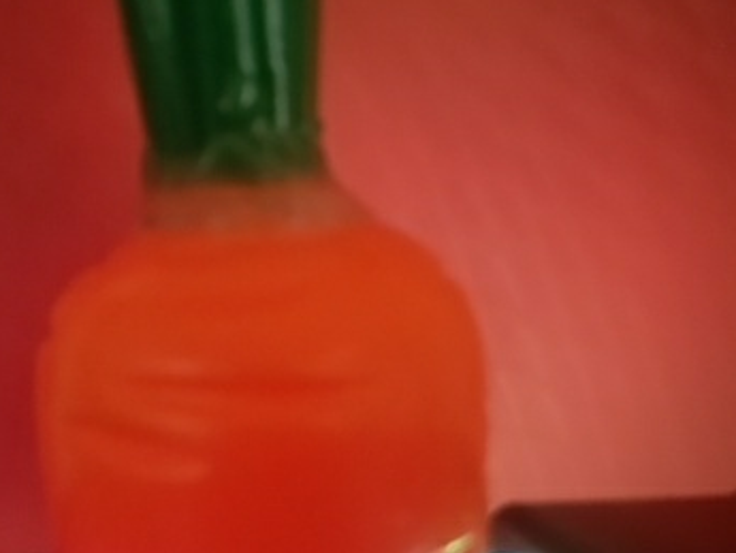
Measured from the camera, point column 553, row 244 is 121 mm away.
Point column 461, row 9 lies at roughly 114 mm from the camera.
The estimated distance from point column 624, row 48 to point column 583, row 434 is 65 mm.
